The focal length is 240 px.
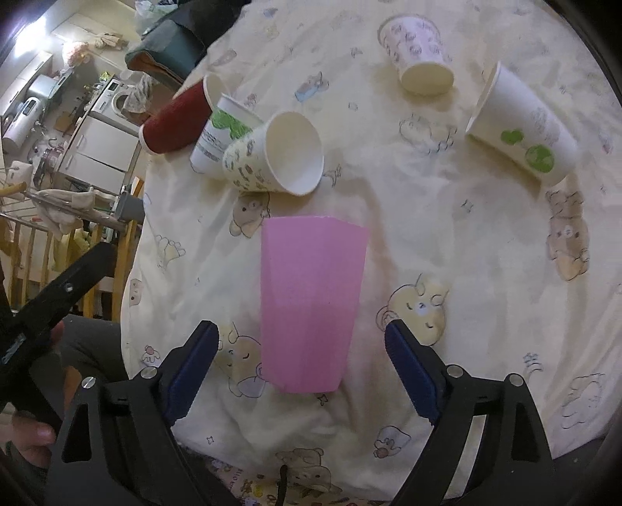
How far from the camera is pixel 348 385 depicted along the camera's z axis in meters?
0.14

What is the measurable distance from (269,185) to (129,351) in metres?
0.26

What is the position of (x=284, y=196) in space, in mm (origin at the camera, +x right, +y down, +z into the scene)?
(-15, -56, 210)

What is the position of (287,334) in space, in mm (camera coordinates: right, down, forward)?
(-7, 39, 120)

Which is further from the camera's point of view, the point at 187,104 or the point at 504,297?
the point at 187,104

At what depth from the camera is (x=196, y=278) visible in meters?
0.24

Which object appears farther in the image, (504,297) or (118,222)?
(118,222)

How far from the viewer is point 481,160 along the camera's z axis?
0.13 meters

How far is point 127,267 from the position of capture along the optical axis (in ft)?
3.86

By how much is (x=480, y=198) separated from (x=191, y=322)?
0.879 feet

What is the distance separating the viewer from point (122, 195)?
1.23 meters

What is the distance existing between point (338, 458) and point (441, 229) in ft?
0.61

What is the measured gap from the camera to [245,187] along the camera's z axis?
0.671 feet

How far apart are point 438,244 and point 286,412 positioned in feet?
0.55

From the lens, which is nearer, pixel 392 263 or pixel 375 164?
pixel 392 263

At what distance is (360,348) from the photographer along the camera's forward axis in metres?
0.15

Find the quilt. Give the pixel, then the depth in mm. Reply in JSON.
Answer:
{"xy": [447, 241], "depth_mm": 142}

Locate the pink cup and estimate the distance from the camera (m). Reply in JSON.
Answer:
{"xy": [311, 300], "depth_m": 0.119}

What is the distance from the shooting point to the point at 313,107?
0.22 metres
